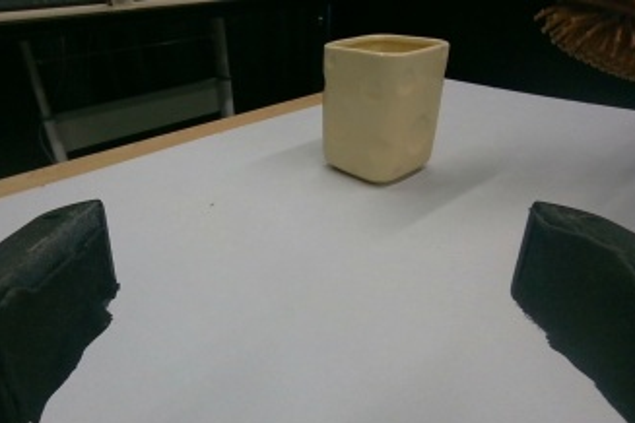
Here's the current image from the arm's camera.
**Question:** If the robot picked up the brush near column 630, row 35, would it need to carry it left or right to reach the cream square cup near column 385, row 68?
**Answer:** Left

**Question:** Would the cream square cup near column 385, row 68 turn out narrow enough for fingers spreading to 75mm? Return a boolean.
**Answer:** False

